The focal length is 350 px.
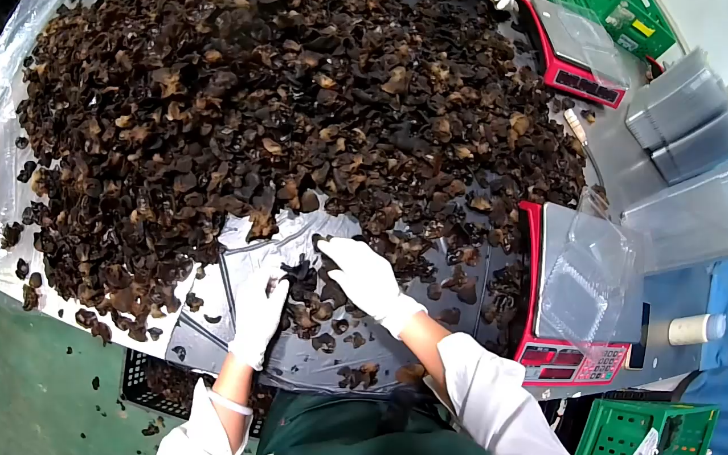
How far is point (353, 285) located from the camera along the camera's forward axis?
19.19 inches

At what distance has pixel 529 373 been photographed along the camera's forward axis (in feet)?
1.716

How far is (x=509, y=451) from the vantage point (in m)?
0.272

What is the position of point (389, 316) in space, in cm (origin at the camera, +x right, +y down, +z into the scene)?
(3.5, 11.8, 45.3)

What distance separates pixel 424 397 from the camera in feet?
1.690

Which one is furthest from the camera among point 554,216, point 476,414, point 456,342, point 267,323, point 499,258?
point 499,258

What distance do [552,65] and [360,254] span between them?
0.657m

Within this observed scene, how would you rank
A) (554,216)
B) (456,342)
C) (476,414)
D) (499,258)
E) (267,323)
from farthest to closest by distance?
(499,258)
(554,216)
(267,323)
(456,342)
(476,414)

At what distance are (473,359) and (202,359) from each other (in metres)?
0.397

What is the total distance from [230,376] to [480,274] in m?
0.435

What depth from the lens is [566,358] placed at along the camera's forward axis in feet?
1.721

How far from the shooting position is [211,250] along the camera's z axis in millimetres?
508

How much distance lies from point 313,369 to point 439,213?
32.8cm

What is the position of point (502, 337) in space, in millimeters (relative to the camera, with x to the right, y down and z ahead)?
(249, 193, 569)

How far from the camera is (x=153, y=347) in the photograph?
0.469 metres

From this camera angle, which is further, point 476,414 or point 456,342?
point 456,342

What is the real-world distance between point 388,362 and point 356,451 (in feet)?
0.889

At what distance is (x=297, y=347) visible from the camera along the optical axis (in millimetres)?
513

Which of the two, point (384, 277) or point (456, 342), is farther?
point (384, 277)

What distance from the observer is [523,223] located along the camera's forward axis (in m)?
0.606

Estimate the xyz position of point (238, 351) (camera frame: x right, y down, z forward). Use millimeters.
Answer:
(-162, 166, 423)

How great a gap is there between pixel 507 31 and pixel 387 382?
899 millimetres
